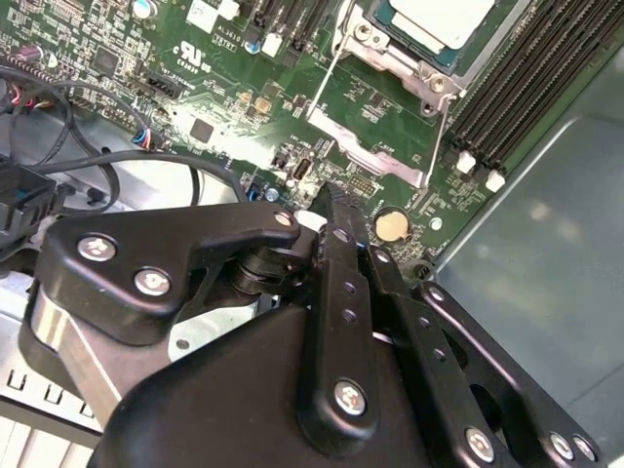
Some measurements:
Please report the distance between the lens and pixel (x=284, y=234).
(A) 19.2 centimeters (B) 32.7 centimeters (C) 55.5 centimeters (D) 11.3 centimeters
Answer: D
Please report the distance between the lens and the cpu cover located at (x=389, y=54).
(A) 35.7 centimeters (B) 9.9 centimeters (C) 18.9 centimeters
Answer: C
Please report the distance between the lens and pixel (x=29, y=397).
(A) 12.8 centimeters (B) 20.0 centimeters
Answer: B
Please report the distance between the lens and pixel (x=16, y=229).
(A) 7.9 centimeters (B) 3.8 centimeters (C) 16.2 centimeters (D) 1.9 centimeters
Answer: C
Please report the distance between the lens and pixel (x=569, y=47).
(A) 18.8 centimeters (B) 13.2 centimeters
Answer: A
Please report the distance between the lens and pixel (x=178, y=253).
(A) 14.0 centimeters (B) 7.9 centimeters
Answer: B
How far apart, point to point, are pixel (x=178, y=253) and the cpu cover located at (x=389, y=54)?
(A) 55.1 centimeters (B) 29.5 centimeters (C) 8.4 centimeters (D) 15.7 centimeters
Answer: D
